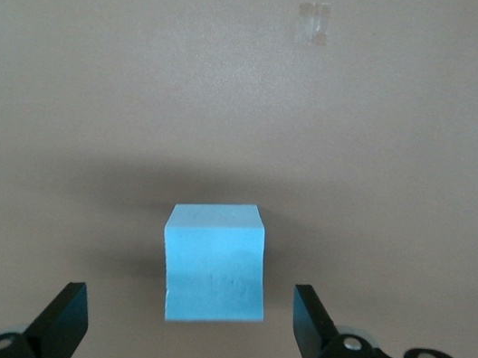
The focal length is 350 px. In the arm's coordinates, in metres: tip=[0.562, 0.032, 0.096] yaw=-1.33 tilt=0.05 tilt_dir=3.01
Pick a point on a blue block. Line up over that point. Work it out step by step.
Blue block: pixel (216, 263)
Going straight down, the gripper lands at: (197, 252)
Error right in the image ~ 0.012 m
Error up in the image ~ -0.007 m
Image right, in the arm's axes = (cos(yaw), sin(yaw)) = (cos(-1.33), sin(-1.33)) = (0.238, -0.971)
Image up, in the arm's axes = (-sin(yaw), cos(yaw)) = (0.971, 0.238)
Move = error right * image right + error up * image up = 0.012 * (0.238, -0.971) + (-0.007) * (0.971, 0.238) = (-0.004, -0.013) m
Goal = tip + move = (0.562, 0.032) + (-0.004, -0.013) = (0.558, 0.019) m
Length of the move = sqrt((-0.004)**2 + (-0.013)**2) = 0.014 m
Lined up before the move (within 0.02 m)? 0.014 < 0.02, so yes
